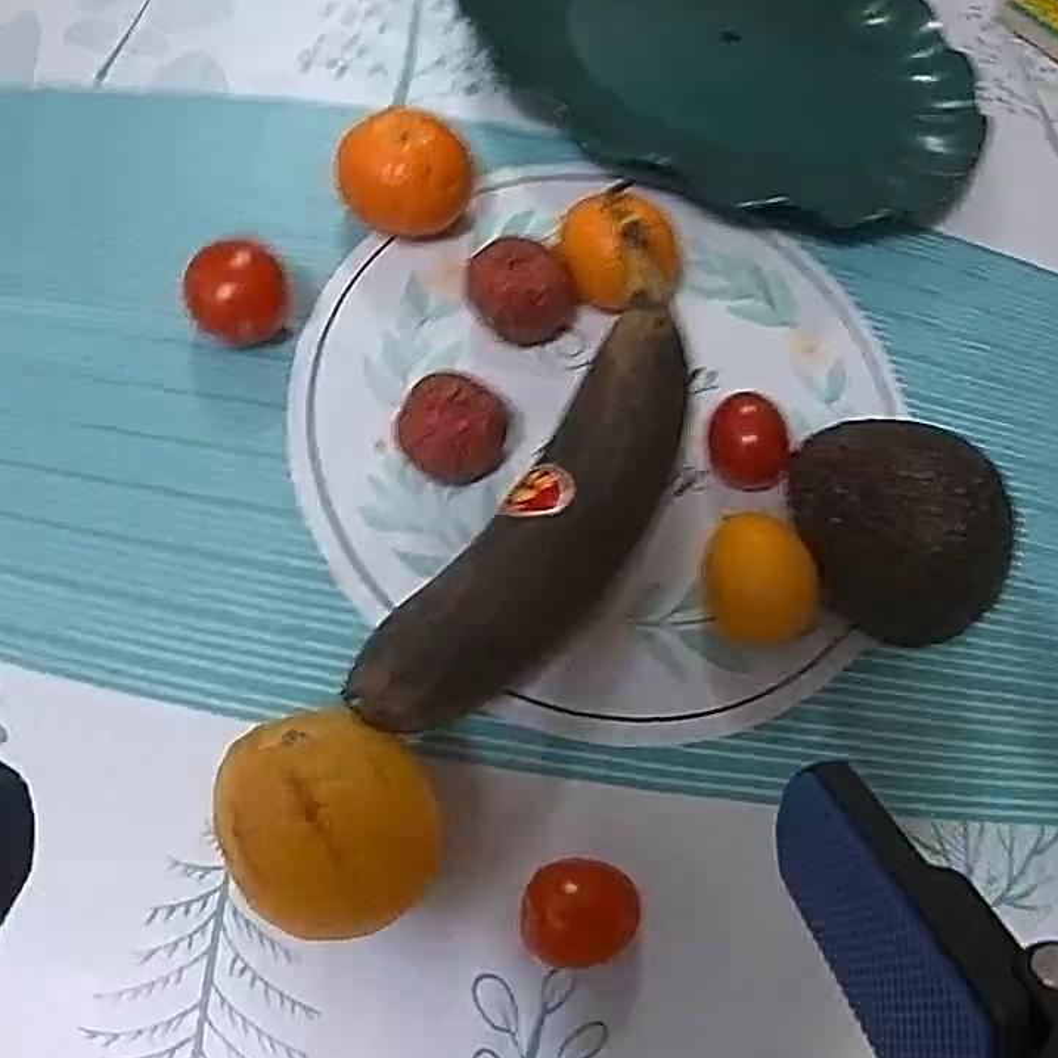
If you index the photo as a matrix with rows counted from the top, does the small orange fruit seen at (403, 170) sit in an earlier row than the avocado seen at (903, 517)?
yes
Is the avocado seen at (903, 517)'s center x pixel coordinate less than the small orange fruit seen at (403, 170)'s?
no
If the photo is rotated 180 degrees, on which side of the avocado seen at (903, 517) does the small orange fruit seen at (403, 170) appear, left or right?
right
